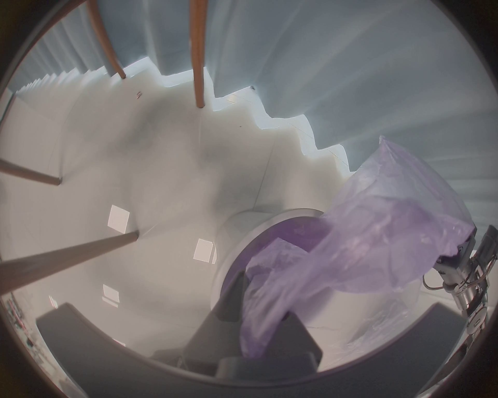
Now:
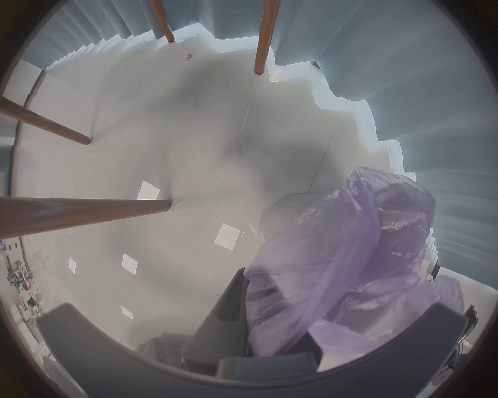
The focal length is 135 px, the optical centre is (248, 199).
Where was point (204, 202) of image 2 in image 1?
[167, 227]
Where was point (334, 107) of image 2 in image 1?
[274, 125]
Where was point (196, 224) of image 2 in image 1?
[163, 246]
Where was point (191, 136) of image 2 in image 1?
[149, 171]
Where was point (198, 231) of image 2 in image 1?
[166, 252]
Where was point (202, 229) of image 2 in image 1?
[169, 250]
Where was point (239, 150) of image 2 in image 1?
[190, 179]
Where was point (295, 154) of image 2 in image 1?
[239, 176]
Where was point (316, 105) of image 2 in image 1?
[257, 126]
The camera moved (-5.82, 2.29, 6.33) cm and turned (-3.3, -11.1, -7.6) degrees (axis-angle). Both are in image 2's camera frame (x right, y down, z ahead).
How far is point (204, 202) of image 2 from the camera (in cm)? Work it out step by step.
In image 1: (167, 227)
Lens distortion: too large to triangulate
Depth by eye ≈ 30.5 cm
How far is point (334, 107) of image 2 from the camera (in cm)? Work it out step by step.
In image 1: (274, 125)
Lens distortion: too large to triangulate
Depth by eye ≈ 31.2 cm
